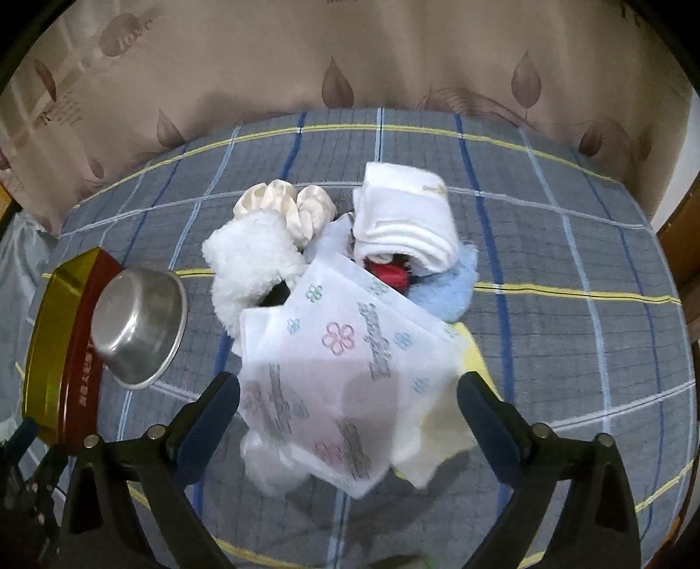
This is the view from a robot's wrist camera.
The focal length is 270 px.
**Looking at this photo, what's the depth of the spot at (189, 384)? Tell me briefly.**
The spot at (189, 384) sits about 7.0 in away.

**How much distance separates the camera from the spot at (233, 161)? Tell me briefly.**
The spot at (233, 161) sits about 12.0 in away.

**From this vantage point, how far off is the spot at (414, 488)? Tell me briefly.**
The spot at (414, 488) sits about 5.2 in away.

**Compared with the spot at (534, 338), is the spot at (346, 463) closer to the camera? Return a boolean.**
True

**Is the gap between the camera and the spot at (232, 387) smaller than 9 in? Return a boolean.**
True

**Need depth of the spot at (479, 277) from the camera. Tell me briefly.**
Looks like 7.7 in.

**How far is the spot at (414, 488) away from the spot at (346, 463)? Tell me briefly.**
The distance is about 2.5 in.

